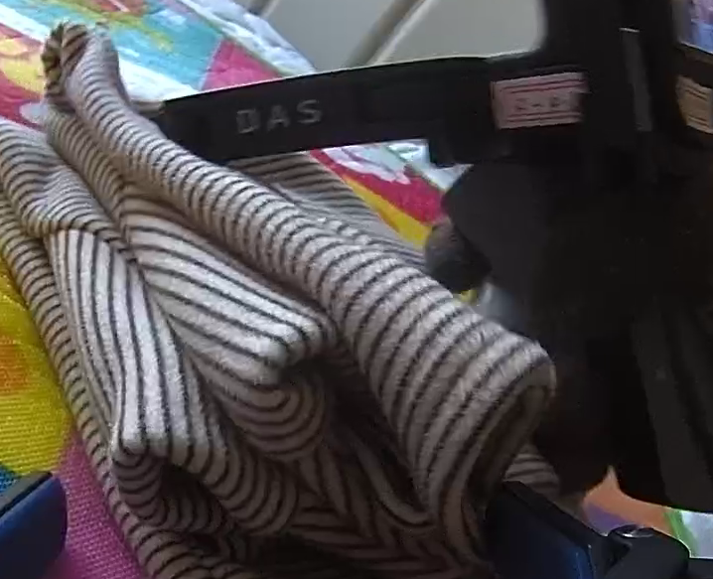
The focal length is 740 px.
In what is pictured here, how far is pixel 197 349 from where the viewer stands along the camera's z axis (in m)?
0.124

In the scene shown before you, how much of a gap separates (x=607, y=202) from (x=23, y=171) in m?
0.148

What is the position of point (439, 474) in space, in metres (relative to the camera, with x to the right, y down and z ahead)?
(0.013, 0.029, 0.113)

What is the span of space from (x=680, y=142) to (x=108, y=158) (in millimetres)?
130

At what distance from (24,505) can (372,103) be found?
5.01 inches

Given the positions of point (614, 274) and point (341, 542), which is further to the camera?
point (614, 274)

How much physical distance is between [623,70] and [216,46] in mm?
447

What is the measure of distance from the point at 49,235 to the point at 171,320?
0.185 feet

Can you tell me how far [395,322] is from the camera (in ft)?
0.376

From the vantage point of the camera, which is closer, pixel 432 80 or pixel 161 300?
pixel 161 300

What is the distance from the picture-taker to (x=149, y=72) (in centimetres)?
39.7

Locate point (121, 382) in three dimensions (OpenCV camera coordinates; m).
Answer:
(-0.042, 0.017, 0.129)

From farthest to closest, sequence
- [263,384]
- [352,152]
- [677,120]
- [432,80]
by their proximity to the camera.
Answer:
[352,152] > [432,80] > [677,120] > [263,384]

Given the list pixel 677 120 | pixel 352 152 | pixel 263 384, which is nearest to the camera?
pixel 263 384

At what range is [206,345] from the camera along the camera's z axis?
4.83 inches

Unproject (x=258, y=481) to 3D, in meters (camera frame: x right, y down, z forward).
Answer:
(-0.016, 0.033, 0.124)

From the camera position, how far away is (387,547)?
12.9cm

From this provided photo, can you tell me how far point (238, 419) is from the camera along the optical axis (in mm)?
120

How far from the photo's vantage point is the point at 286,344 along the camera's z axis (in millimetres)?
117

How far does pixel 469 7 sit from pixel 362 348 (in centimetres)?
66.1

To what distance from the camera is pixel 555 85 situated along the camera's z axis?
6.57 inches

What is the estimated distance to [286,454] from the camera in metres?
0.121

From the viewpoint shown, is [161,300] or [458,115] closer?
[161,300]
